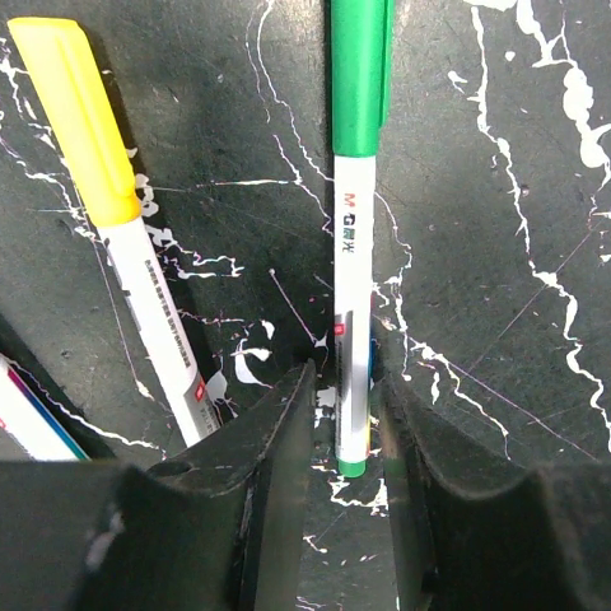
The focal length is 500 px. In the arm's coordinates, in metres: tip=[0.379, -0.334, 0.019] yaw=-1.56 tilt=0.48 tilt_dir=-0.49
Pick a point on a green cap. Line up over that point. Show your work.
Green cap: at (362, 24)
Going straight down, the gripper lands at: (345, 372)
Offset right in the image ≈ 0.002 m
Offset up in the image ≈ 0.090 m
Image right, in the arm's axes = (cos(yaw), sin(yaw)) = (cos(-1.56), sin(-1.56)) = (0.011, -1.000)
Image up, in the arm's axes = (-sin(yaw), cos(yaw)) = (1.000, 0.011)
Move = offset right × image right + offset up × image up = 0.002 × (0.011, -1.000) + 0.090 × (1.000, 0.011) = (0.090, -0.001) m
Target = tip + move = (0.379, -0.334) + (0.090, -0.001) = (0.469, -0.335) m
Distance to move = √(0.090² + (-0.001)²) = 0.090 m
Lined up before the move (within 0.02 m)? 0.090 ≥ 0.02, so no
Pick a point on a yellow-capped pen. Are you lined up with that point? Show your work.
Yellow-capped pen: at (52, 45)
Going straight down, the gripper lands at: (345, 372)
Offset right in the image ≈ -0.057 m
Offset up in the image ≈ 0.086 m
Image right, in the arm's axes = (cos(yaw), sin(yaw)) = (cos(-1.56), sin(-1.56)) = (0.011, -1.000)
Image up, in the arm's axes = (-sin(yaw), cos(yaw)) = (1.000, 0.011)
Move = offset right × image right + offset up × image up = -0.057 × (0.011, -1.000) + 0.086 × (1.000, 0.011) = (0.085, 0.058) m
Target = tip + move = (0.379, -0.334) + (0.085, 0.058) = (0.464, -0.276) m
Distance to move = √(0.085² + 0.058²) = 0.103 m
Lined up (within 0.02 m)? 0.103 ≥ 0.02, so no
